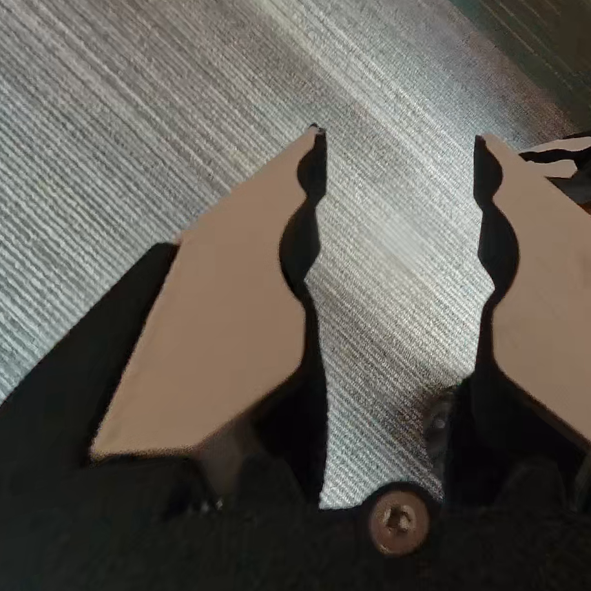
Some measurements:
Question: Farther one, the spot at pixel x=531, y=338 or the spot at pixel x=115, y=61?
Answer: Seen from the camera, of the spot at pixel x=531, y=338 and the spot at pixel x=115, y=61 the further one is the spot at pixel x=115, y=61.

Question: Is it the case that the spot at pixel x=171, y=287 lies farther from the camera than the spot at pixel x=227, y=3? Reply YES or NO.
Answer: NO

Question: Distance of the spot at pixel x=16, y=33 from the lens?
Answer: The camera's distance to the spot at pixel x=16, y=33 comes out to 57.9 centimeters.

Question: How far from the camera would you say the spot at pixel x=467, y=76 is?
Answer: The camera is separated from the spot at pixel x=467, y=76 by 64.1 centimeters.

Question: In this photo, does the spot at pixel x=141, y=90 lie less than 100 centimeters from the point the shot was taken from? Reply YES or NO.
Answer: YES

